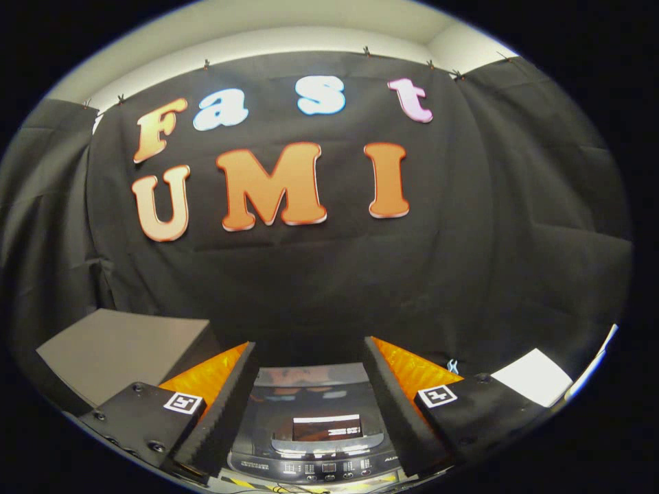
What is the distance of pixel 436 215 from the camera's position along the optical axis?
85.3 centimetres

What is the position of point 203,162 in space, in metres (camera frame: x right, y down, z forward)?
(-0.467, -0.373, 0.680)

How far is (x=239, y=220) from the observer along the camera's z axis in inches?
29.37

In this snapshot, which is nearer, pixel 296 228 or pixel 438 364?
pixel 296 228

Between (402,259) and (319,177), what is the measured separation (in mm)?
488

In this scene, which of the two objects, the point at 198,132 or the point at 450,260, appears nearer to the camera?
the point at 198,132

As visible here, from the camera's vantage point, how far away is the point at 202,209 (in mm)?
716

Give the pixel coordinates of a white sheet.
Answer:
[533, 376]

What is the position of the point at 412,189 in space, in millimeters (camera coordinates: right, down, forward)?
(339, -266, 817)

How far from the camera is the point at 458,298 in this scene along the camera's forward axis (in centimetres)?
95.6

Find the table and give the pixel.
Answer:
(592, 365)

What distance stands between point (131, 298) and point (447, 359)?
182.1 centimetres

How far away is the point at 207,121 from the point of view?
647 millimetres

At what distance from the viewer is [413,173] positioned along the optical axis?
0.805 meters

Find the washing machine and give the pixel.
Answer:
(316, 429)

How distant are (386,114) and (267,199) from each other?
0.644 m

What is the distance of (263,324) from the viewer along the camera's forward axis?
83.6 cm

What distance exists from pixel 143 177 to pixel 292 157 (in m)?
0.654

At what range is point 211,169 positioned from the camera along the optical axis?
691mm

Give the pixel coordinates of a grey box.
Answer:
[128,350]

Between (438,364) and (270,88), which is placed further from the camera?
(438,364)
